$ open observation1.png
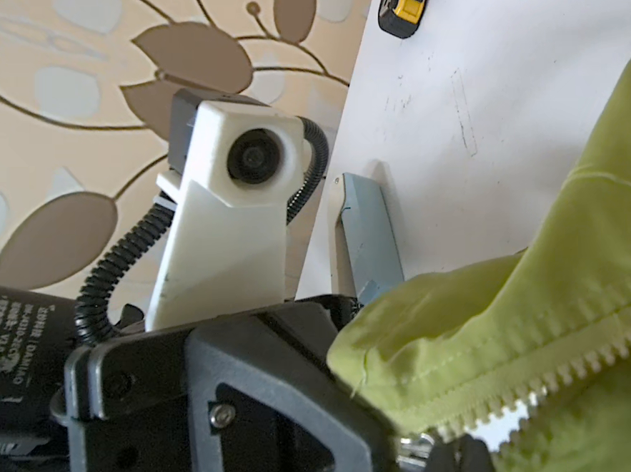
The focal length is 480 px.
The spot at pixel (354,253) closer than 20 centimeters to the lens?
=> No
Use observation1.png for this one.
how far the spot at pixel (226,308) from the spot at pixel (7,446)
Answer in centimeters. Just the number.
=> 12.3
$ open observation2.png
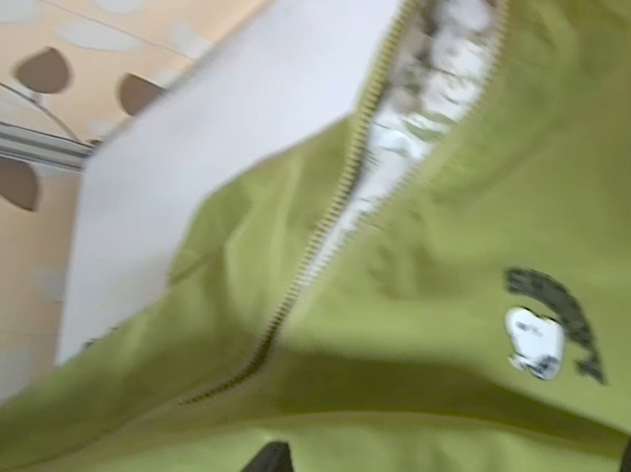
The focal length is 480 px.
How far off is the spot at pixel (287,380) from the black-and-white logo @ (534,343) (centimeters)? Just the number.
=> 14.3
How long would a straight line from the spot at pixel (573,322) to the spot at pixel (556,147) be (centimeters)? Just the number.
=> 6.9
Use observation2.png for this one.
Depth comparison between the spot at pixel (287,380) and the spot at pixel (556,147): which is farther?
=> spot at pixel (287,380)
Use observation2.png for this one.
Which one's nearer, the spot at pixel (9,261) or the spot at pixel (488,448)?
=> spot at pixel (488,448)
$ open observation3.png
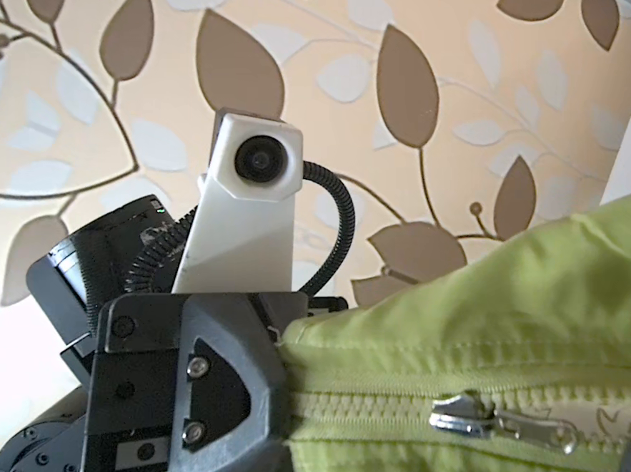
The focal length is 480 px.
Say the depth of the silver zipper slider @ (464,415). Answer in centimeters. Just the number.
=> 11.8
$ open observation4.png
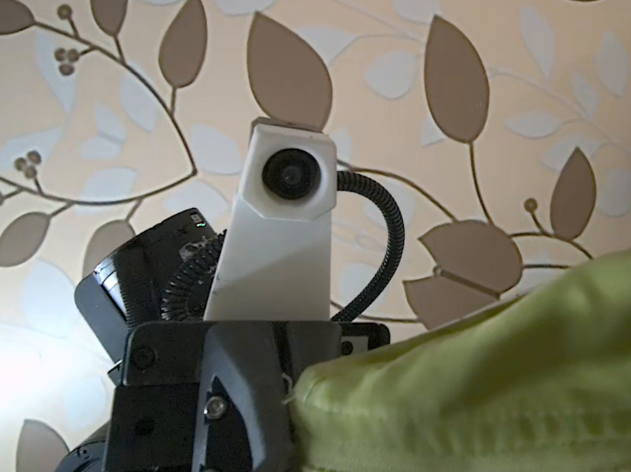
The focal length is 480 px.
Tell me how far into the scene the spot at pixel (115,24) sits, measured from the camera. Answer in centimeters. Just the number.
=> 65.9
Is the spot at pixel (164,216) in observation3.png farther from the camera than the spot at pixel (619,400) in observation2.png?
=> Yes
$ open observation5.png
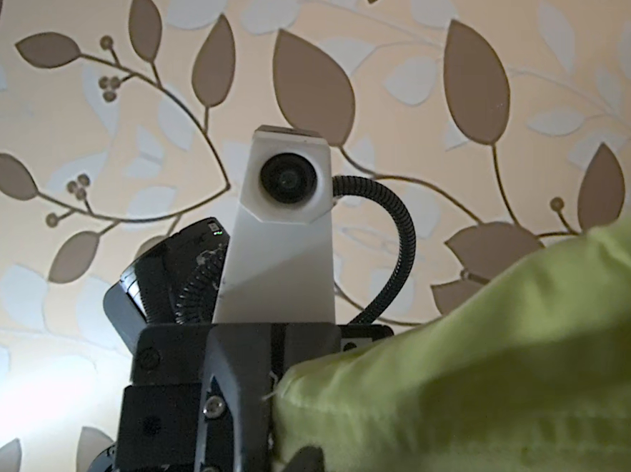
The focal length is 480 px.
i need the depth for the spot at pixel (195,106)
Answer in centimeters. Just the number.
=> 67.4
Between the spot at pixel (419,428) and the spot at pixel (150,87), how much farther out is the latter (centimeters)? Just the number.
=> 59.3
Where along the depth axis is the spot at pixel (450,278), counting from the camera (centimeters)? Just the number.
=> 59.2
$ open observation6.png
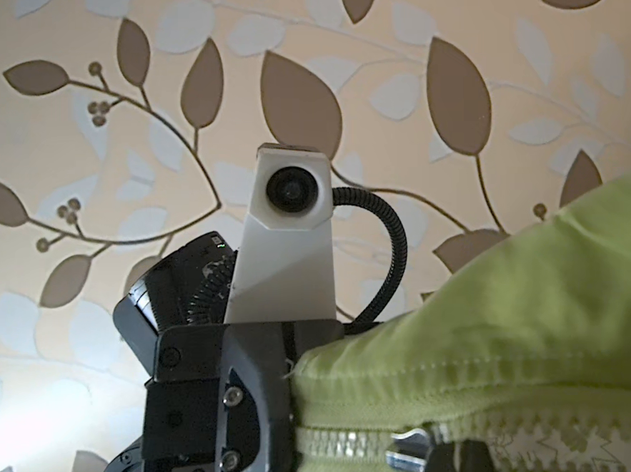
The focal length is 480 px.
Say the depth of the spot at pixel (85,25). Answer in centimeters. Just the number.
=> 72.5
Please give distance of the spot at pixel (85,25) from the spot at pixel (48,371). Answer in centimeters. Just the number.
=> 42.8
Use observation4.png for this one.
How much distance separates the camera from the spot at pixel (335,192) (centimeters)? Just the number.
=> 20.0
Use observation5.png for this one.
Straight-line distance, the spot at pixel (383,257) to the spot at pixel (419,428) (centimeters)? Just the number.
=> 52.4
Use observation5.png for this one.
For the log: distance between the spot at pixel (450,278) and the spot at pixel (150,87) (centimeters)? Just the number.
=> 44.7
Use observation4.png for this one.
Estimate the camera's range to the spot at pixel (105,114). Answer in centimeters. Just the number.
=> 67.2
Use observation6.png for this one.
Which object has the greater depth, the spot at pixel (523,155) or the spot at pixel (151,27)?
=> spot at pixel (151,27)
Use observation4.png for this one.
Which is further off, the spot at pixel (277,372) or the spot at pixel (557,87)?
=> spot at pixel (557,87)
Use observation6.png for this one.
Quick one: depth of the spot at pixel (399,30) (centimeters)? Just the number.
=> 60.7
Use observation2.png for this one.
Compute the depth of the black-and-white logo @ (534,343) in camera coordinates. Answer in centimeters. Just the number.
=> 19.1
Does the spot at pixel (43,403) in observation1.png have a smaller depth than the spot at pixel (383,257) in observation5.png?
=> Yes
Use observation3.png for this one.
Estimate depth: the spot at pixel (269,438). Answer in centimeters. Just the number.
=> 15.0
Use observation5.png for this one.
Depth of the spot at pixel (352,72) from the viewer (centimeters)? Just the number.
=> 60.6
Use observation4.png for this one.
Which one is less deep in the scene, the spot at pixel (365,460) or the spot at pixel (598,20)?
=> spot at pixel (365,460)
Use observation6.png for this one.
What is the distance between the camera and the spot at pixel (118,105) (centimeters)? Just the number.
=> 71.9
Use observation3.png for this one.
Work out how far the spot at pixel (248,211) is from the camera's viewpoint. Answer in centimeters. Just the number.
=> 23.0
